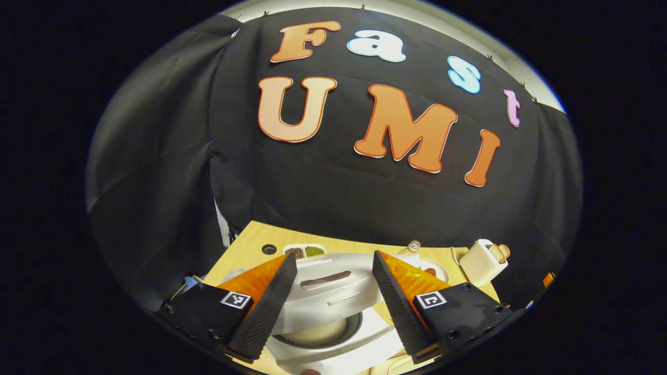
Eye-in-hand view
When you look at this picture and think about how far things are from the camera, which would you say is nearer, the point at <334, 167> or the point at <367, 109>? Return JSON.
Answer: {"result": "point at <367, 109>"}
How far away from the viewer does the point at <417, 140> sit (inches)? Round it. Return JSON.
Answer: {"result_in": 20}
Which lies at the greater depth: the point at <244, 184> or the point at <329, 101>? Return JSON.
Answer: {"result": "point at <244, 184>"}
How much farther away does the point at <328, 236> sit than the point at <308, 122> (inches)? Round it. Return JSON.
Answer: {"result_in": 8}
Straight-line distance, the point at <308, 122> to the point at <329, 101> (inches)? Round it. Return JSON.
Answer: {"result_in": 4}
